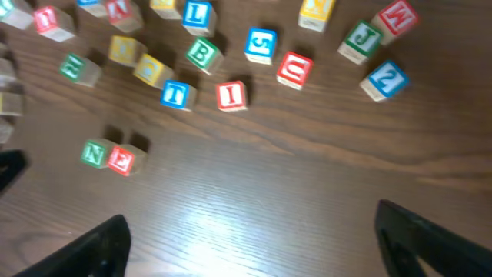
claw tip to the yellow block at [149, 69] distance: 26.0 cm.
claw tip to the red-faced wooden cube at [55, 26] distance: 37.5 cm.
